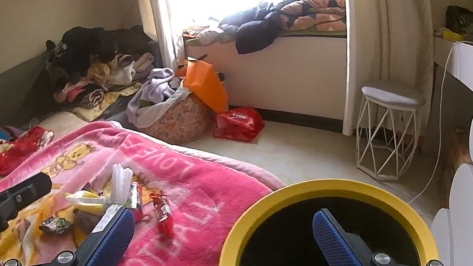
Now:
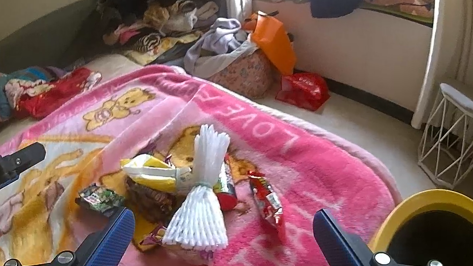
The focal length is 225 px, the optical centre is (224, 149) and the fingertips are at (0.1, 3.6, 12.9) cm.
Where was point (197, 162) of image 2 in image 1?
[112, 190]
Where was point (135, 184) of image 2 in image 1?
[78, 212]
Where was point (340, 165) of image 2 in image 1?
[222, 180]
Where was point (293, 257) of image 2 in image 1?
[179, 246]
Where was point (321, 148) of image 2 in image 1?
[209, 170]
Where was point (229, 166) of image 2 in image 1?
[140, 192]
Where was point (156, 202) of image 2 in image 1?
[93, 223]
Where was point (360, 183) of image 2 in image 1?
[239, 190]
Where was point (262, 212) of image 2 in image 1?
[158, 219]
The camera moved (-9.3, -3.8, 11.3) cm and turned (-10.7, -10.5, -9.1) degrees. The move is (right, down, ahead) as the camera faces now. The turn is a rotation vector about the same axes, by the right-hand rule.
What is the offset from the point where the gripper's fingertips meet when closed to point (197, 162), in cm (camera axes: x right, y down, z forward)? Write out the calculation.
Same point in image 1: (112, 190)
Lens distortion: too large to triangulate
Depth: about 24.8 cm
Right of the camera = (x - centre x) * depth / focal length = (197 - 224) * 24.8 / 225 = -3.0 cm
Down from the camera = (y - centre y) * depth / focal length = (162 - 149) * 24.8 / 225 = 1.4 cm
From the fingertips = (right, down, depth) - fingertips = (-3.0, 1.4, 24.8) - (0.1, 3.6, 12.9) = (-3.1, -2.2, 11.9) cm
Between the fingers? no
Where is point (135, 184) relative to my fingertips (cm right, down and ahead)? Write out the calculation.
Same point in image 1: (78, 212)
Lens distortion: too large to triangulate
Depth: about 28.1 cm
Right of the camera: about -11.9 cm
Down from the camera: about 4.7 cm
From the fingertips = (right, down, depth) - fingertips = (-11.9, 4.7, 28.1) - (0.1, 3.6, 12.9) = (-12.0, 1.1, 15.2) cm
Between the fingers? no
